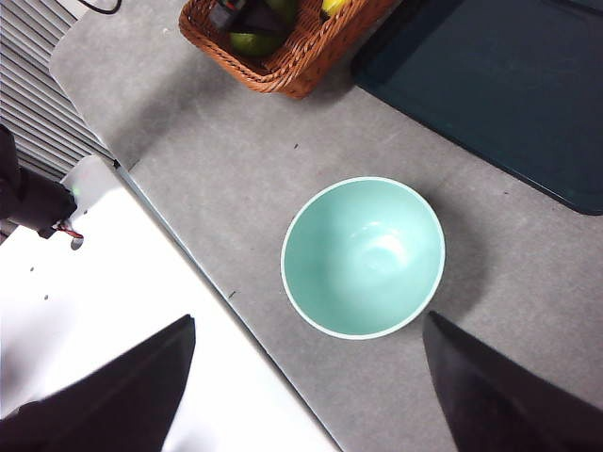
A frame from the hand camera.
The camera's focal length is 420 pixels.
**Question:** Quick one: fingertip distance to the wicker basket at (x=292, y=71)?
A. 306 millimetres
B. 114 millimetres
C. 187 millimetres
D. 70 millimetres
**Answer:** A

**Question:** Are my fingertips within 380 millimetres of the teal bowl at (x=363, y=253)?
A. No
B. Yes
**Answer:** B

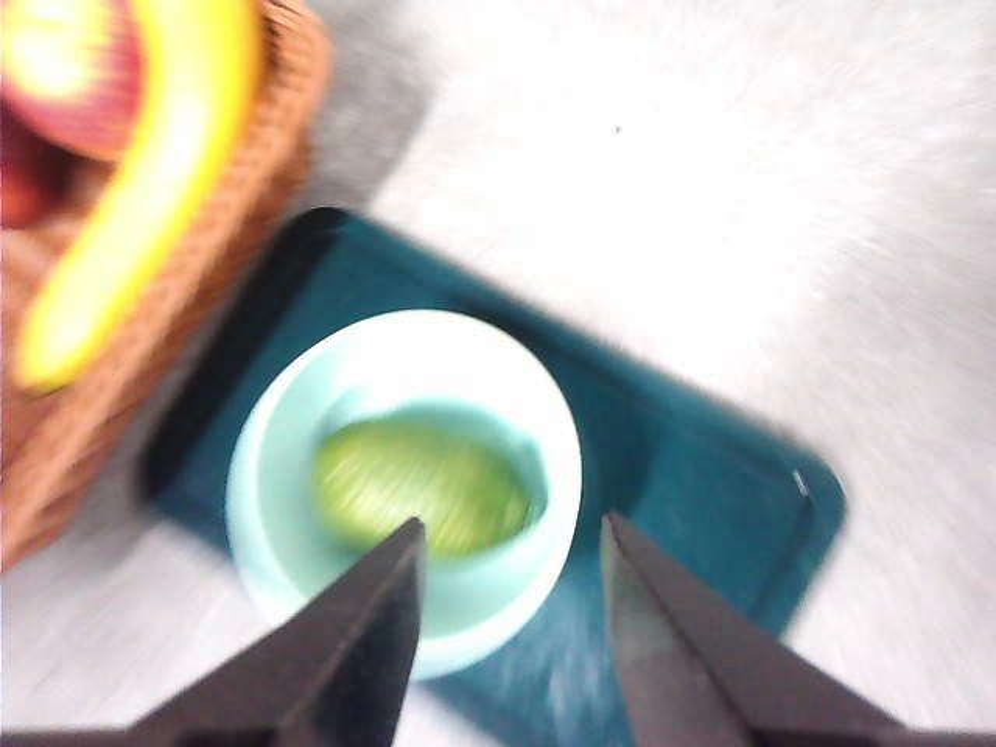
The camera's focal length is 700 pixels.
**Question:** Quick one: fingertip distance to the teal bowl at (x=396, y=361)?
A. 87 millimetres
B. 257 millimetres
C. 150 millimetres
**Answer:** C

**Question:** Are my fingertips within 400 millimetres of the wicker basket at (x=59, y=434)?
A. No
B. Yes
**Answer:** B

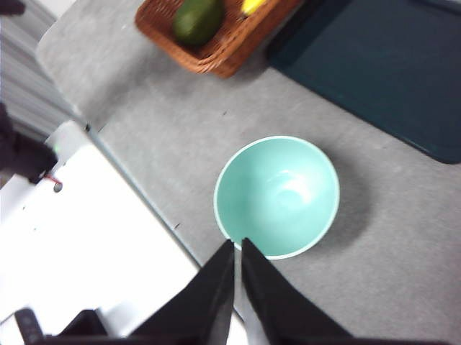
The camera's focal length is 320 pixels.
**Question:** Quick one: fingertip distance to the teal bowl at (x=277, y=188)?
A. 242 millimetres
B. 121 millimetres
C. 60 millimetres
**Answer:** A

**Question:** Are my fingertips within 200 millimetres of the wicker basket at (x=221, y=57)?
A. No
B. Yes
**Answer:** A

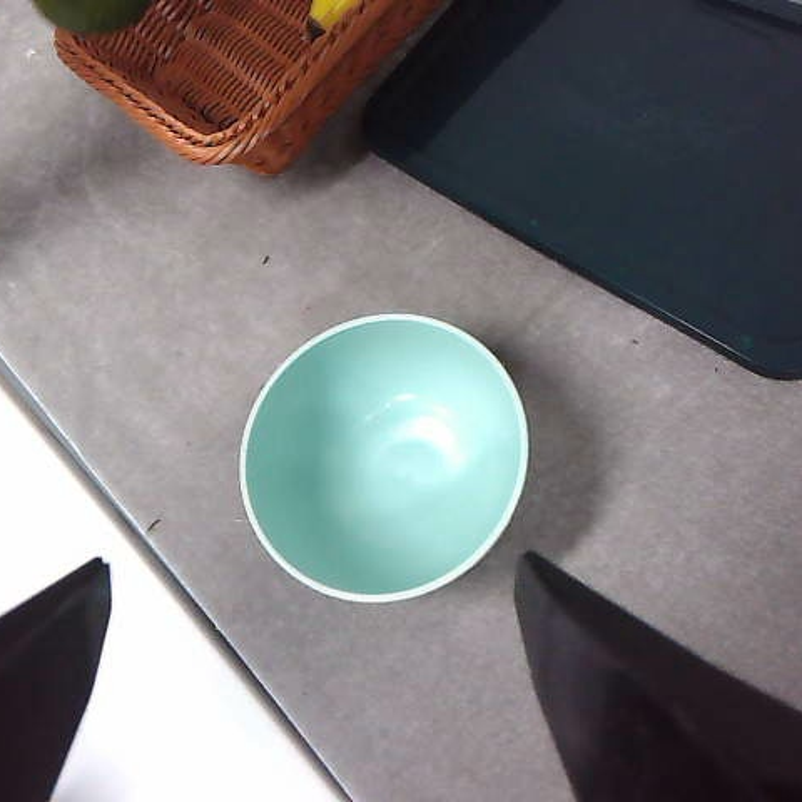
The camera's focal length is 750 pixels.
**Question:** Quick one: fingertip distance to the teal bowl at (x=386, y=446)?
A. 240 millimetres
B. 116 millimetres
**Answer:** A

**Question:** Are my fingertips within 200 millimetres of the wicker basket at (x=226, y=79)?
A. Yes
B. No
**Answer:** B

